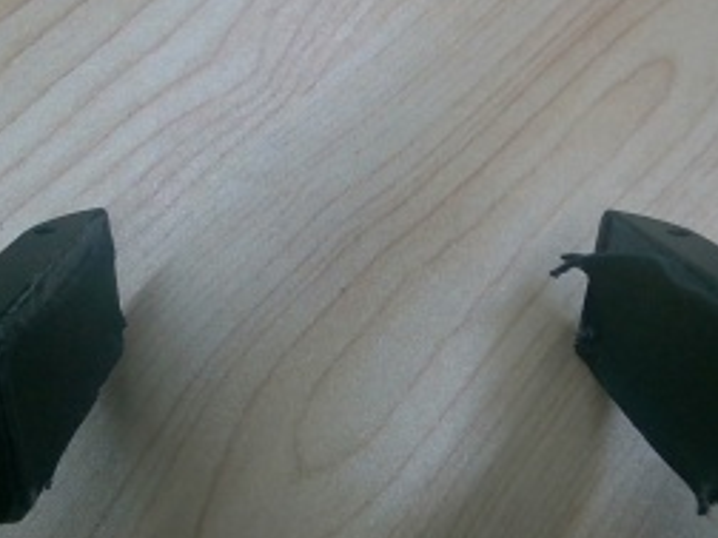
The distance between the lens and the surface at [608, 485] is ninety-eight millimetres.
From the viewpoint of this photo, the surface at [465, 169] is one hundred fourteen millimetres away.
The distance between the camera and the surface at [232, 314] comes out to one hundred two millimetres.
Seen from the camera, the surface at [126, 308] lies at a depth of one hundred one millimetres.
